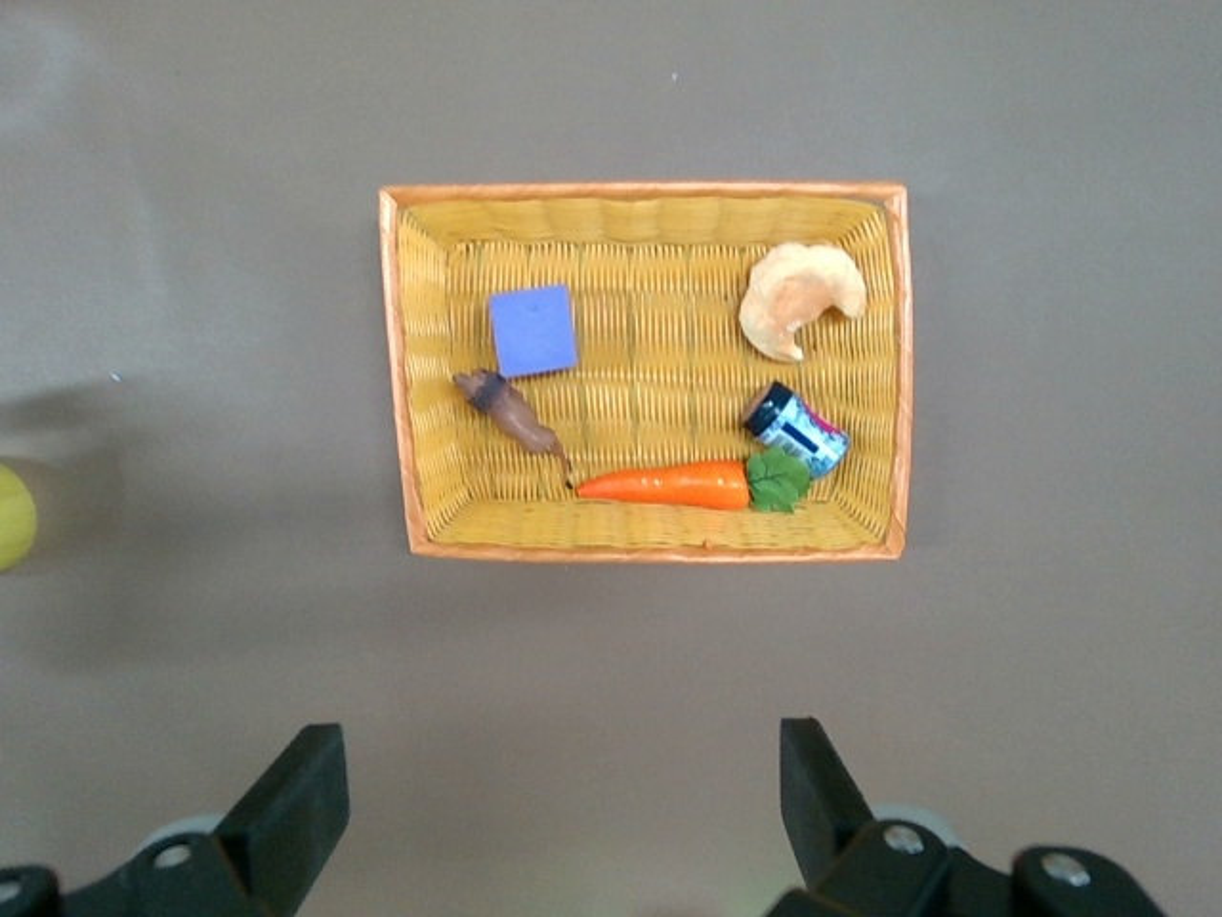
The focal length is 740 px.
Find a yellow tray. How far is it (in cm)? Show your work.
Position in the image: (405, 383)
Endpoints: (392, 373), (911, 373)
Size in the image = 911 − 392 = 519 px
Physical size ≈ 39.7 cm
Distance from the camera = focal length × physical size / size in the image = 740 × 39.7 / 519 = 56.6 cm
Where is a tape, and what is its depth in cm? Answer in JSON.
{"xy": [8, 516], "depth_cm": 63.1}
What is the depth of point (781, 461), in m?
0.594
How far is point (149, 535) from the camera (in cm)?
65.2
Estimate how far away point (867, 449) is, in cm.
60.2
